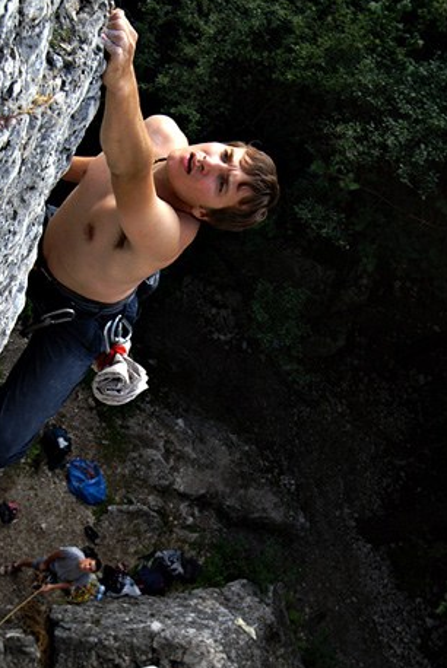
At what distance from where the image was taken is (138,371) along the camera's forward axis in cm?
386

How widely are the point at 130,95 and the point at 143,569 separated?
6590mm

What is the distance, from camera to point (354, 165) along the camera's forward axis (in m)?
8.14

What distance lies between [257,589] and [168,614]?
5.17ft

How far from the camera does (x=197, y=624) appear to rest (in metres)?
7.25

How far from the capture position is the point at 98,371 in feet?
12.6

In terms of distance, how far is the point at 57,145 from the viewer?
302cm

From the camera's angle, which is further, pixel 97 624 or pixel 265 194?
pixel 97 624

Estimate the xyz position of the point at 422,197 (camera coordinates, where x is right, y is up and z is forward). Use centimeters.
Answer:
(226, 155, 795)

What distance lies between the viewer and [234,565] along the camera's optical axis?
867cm

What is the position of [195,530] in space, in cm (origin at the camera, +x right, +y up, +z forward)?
(-37, -254, 878)

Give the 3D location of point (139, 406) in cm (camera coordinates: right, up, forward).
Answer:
(-112, -96, 908)

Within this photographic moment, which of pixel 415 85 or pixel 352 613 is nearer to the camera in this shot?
pixel 415 85

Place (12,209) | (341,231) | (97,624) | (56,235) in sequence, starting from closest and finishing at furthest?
(12,209), (56,235), (97,624), (341,231)

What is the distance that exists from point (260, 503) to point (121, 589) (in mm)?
2436

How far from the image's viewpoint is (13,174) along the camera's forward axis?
2669 mm

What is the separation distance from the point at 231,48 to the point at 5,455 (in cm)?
547

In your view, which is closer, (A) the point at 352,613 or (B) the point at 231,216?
(B) the point at 231,216

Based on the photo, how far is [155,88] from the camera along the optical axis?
786 cm

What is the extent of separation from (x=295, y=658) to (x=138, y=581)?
2.27m

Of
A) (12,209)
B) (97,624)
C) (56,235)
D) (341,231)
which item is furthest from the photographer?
(341,231)

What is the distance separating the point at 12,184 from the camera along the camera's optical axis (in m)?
2.76

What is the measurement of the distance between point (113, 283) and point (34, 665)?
475 centimetres
